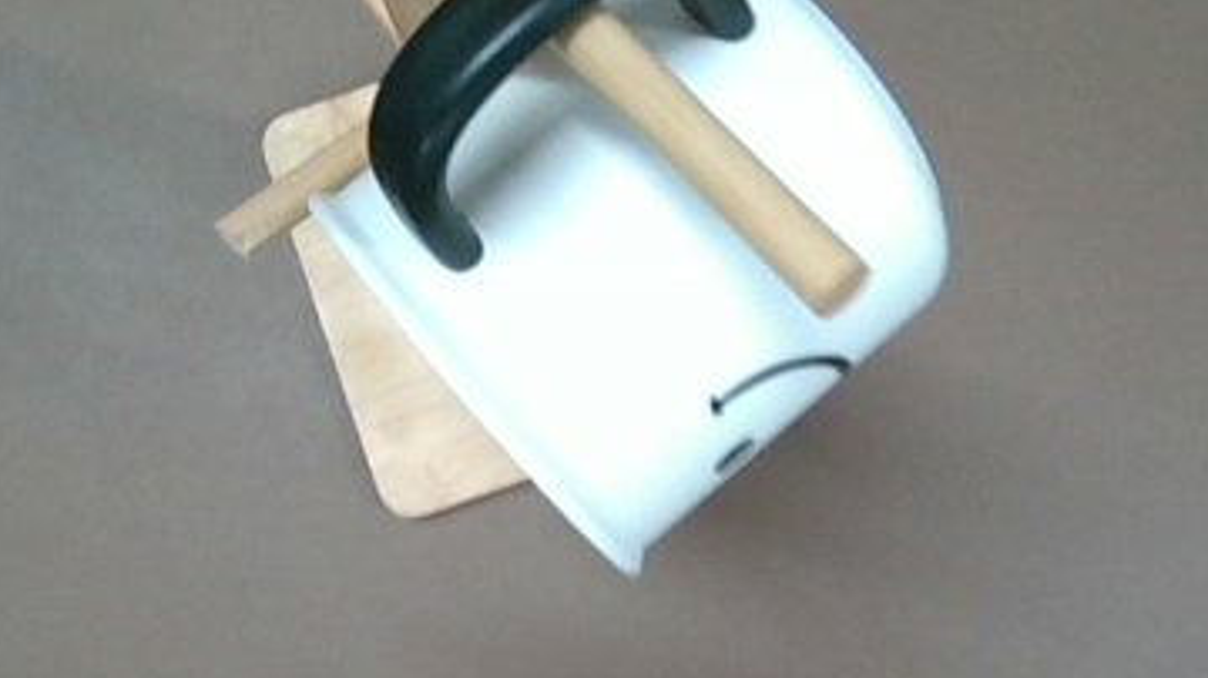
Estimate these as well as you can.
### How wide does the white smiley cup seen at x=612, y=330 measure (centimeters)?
8.6 centimeters

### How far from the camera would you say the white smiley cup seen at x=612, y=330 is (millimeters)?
214 millimeters

